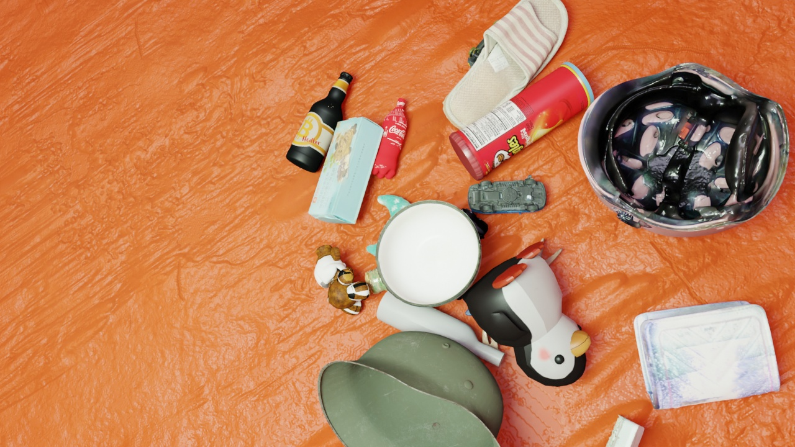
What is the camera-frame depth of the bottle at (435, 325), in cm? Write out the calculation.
Edges: (377, 307), (504, 354)
True size across the view ≈ 20.0 cm
Size in pixels = √((504 − 377)² + (354 − 307)²) = 135 px
Focal length ≈ 570 px
Distance from the camera = focal length × true size ÷ size in pixels = 570 × 20.0 ÷ 135 = 84.4 cm
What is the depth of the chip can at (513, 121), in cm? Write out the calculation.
Edges: (461, 160), (586, 77)
True size across the view ≈ 23.6 cm
Size in pixels = √((586 − 461)² + (160 − 77)²) = 150 px
Distance from the camera = focal length × true size ÷ size in pixels = 570 × 23.6 ÷ 150 = 89.7 cm
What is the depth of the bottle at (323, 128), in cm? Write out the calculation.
Edges: (346, 71), (300, 167)
True size across the view ≈ 18.3 cm
Size in pixels = √((346 − 300)² + (167 − 71)²) = 106 px
Distance from the camera = focal length × true size ÷ size in pixels = 570 × 18.3 ÷ 106 = 98.4 cm
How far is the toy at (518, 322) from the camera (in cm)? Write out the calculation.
Edges: (506, 259), (565, 385)
True size across the view ≈ 19.5 cm
Size in pixels = √((565 − 506)² + (385 − 259)²) = 139 px
Distance from the camera = focal length × true size ÷ size in pixels = 570 × 19.5 ÷ 139 = 80.0 cm
